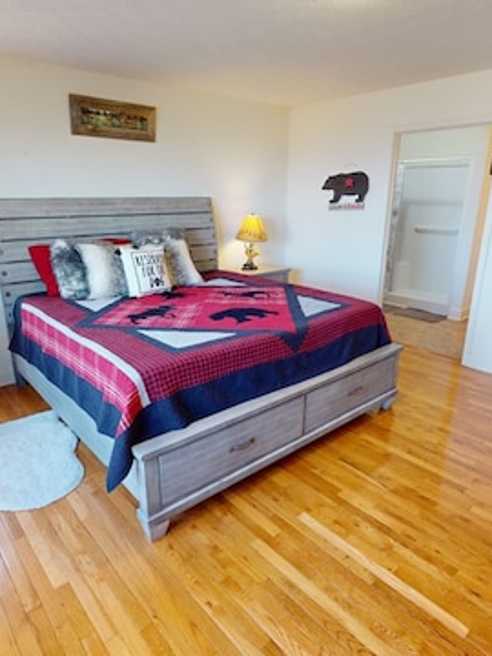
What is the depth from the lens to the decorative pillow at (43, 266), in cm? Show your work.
Edges: (38, 243), (50, 296)
Real size parallel to the image plane ≈ 36.8 cm
Size in the image = √((50 - 38)² + (296 - 243)²) = 54 px
Focal length ≈ 430 px
Depth = focal length × real size / size in the image = 430 × 36.8 / 54 = 293.0 cm
